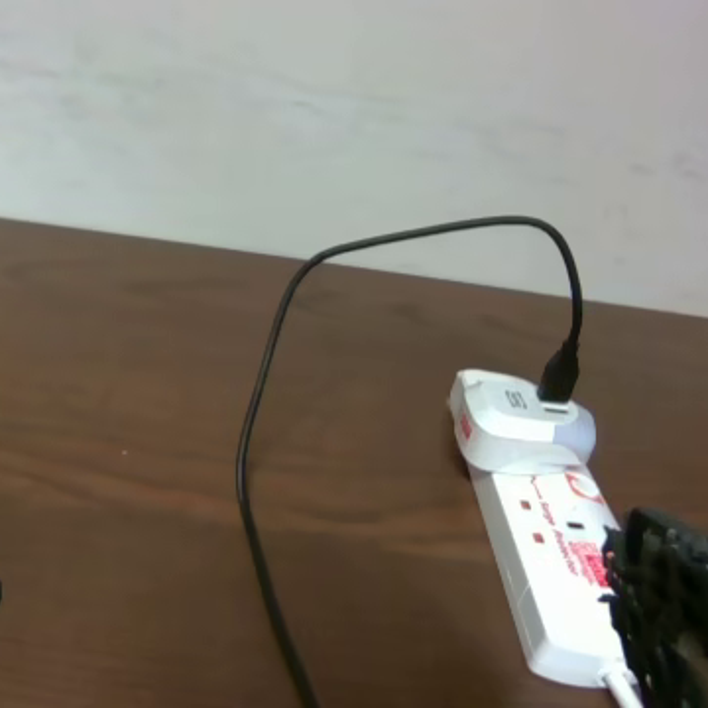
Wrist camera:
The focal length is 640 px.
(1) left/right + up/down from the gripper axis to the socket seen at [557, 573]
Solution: 0.127m right / 0.140m down.
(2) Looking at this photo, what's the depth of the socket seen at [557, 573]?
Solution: 0.288m.
